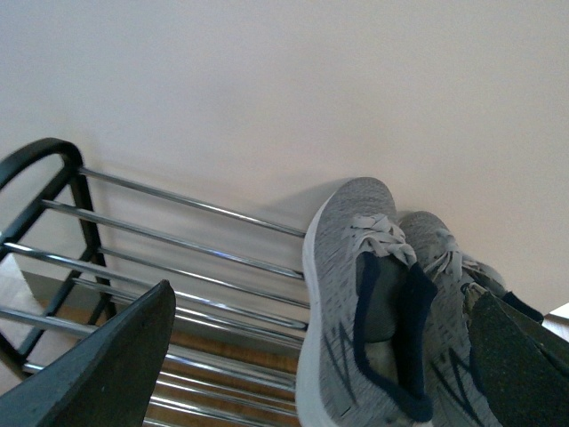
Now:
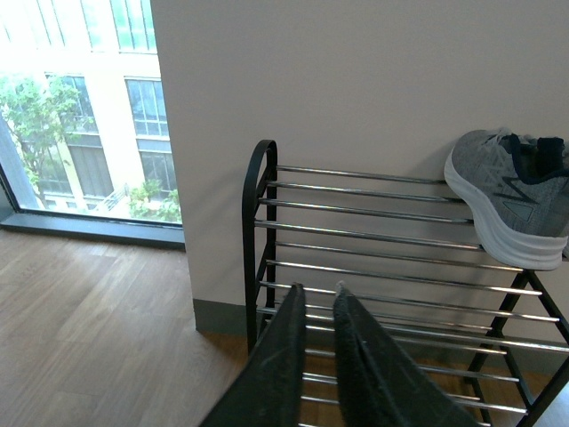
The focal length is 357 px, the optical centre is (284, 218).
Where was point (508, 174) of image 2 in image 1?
[345, 324]
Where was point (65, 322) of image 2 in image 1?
out of view
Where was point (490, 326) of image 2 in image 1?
hidden
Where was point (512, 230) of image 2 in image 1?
[323, 410]
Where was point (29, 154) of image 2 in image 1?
out of view
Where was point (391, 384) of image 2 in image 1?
on the gripper
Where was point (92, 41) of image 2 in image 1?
out of view
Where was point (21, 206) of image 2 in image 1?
out of view
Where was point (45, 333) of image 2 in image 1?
out of view
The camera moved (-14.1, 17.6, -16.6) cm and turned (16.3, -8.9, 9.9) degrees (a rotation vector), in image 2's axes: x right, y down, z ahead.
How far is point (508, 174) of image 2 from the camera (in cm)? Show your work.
Same point in image 1: (345, 324)
Lens distortion: small
With the camera's turn undone = (345, 324) rotated by (-16.3, 8.9, -9.9) degrees = (448, 436)
Parallax in y = 436 - 174 = 262 px
Pixels from centre = 436 - 218 = 218 px
Depth = (focal length × move down - pixels from centre × move ahead) / parallax = (357 × 17.6 - 218 × (-16.6)) / 262 = (6283.2 - (-3618.8)) / 262 = 9902 / 262 = 37.8 cm
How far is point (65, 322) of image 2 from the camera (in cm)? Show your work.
Same point in image 1: out of view, so can't triangulate
Depth by eye ≈ 92.3 cm
